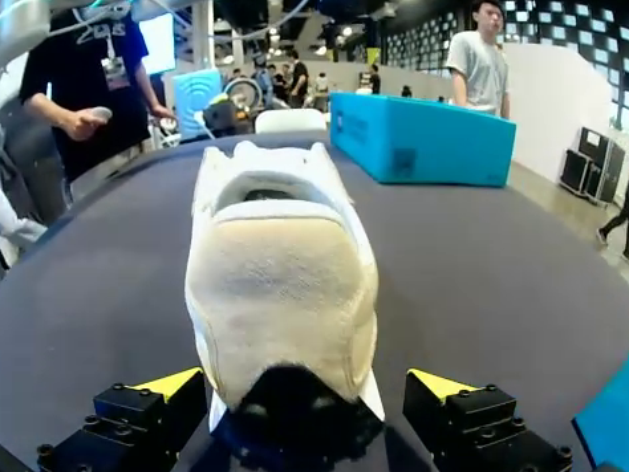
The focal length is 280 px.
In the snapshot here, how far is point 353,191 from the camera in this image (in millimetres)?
412

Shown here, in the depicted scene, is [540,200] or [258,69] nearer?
[540,200]

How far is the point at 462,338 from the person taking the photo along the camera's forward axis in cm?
17.4

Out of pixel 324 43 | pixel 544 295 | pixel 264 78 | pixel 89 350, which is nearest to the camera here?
pixel 89 350

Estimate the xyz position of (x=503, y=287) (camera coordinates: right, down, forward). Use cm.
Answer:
(18.4, 4.3, 22.3)

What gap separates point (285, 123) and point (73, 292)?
1647 mm

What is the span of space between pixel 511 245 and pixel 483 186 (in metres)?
0.234

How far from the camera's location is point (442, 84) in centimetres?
531.6

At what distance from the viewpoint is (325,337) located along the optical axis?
8.2 cm

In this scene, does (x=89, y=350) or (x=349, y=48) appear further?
(x=349, y=48)

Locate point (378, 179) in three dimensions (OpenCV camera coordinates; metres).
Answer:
(0.105, -0.094, 0.447)

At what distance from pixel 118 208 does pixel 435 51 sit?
7.116 m

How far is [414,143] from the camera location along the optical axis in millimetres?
415

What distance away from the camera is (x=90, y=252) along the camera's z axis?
280mm

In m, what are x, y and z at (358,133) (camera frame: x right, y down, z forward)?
(0.085, -0.199, 0.508)

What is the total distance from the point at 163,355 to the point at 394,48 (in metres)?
7.209

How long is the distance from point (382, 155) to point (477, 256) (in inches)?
8.99

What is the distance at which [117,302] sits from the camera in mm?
204

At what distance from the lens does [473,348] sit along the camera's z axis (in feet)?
0.545

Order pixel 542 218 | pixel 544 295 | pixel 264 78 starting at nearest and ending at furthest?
pixel 544 295 → pixel 542 218 → pixel 264 78

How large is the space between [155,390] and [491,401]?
0.118 m

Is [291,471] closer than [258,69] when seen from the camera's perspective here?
Yes

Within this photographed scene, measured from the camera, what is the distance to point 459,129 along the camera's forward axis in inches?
16.18
